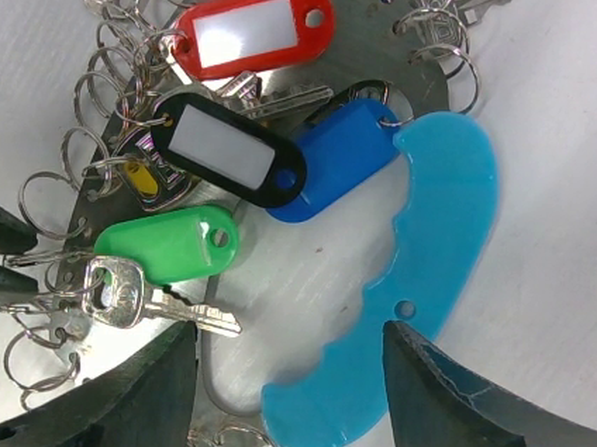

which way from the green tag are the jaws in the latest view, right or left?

Right

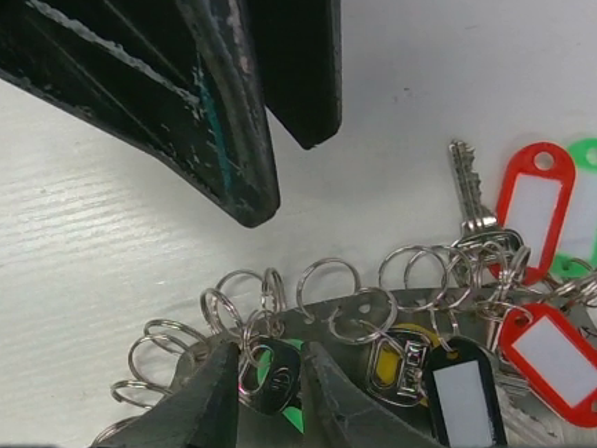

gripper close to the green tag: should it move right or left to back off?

Left

